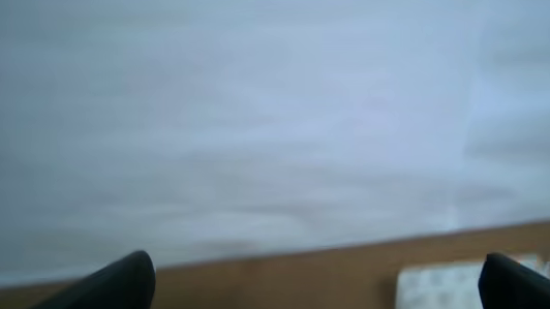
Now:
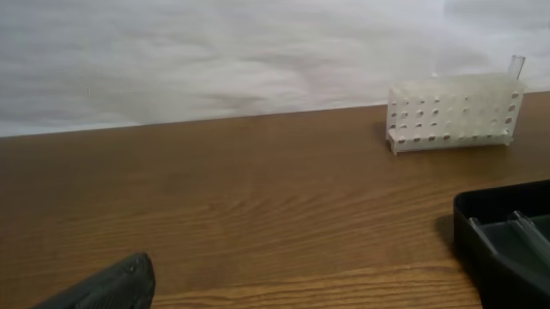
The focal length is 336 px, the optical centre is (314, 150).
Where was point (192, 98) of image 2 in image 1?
[179, 246]
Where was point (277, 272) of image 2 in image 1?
out of view
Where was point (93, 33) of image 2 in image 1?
[64, 196]
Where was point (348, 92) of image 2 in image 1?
[352, 233]
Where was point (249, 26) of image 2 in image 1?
[236, 182]
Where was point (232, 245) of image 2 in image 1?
out of view
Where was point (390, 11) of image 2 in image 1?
[398, 159]
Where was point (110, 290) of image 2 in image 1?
on the gripper
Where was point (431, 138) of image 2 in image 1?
out of view
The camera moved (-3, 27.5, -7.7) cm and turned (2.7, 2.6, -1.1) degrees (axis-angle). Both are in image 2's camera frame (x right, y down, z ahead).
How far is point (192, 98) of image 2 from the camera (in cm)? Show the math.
In image 1: (179, 246)
Lens distortion: small
With the camera's turn undone = (179, 246) rotated by (-2.7, -2.6, 1.1) degrees = (157, 263)
Shift in y = 263 - 98 = 165 px
Pixels from centre = 263 - 150 = 113 px
Depth = (focal length · move down - pixels from centre · move ahead) / shift = (336 · 27.5 - 113 · (-7.7)) / 165 = (9240 - (-870.1)) / 165 = 10110.1 / 165 = 61.3 cm
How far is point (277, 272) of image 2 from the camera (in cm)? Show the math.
In image 1: out of view, so can't triangulate
Depth ≈ 31.6 cm
